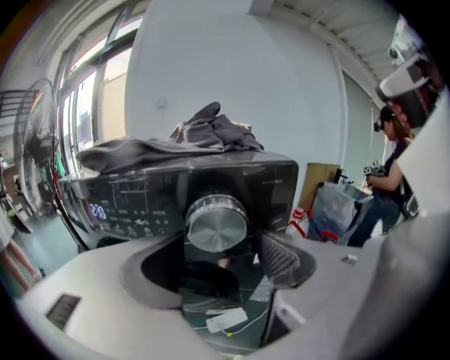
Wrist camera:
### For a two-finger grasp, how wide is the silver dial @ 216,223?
5.1 cm.

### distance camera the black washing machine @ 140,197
8.4 cm.

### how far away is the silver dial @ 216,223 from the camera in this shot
8.1 cm.

